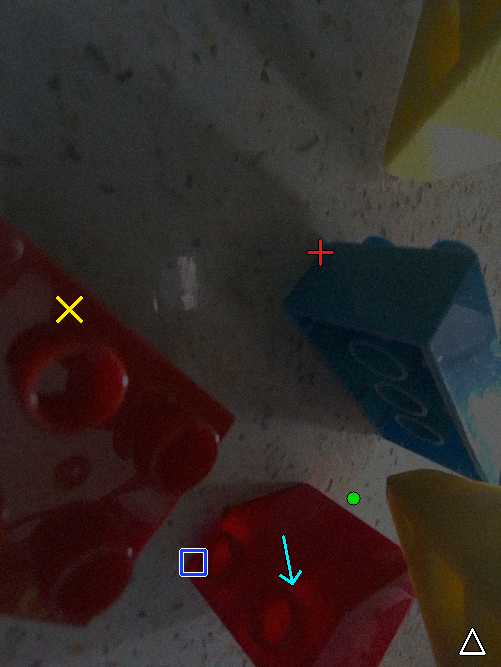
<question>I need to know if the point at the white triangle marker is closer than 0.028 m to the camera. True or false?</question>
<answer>False</answer>
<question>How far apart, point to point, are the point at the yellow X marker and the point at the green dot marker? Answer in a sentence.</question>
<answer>That's roughly 0.11 m.</answer>
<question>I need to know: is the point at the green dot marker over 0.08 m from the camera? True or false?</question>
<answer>True</answer>
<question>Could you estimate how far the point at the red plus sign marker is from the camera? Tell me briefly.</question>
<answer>Close to 0.09 m.</answer>
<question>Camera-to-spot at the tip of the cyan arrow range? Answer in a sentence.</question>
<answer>It's 0.07 m away.</answer>
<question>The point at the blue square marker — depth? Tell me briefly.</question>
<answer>0.08 m.</answer>
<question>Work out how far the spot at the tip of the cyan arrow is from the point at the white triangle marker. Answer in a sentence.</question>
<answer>The distance is about 0.03 m.</answer>
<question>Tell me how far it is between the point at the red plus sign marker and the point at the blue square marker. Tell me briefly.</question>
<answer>Just about 0.07 m.</answer>
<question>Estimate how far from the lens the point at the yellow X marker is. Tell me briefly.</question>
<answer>0.04 m, roughly.</answer>
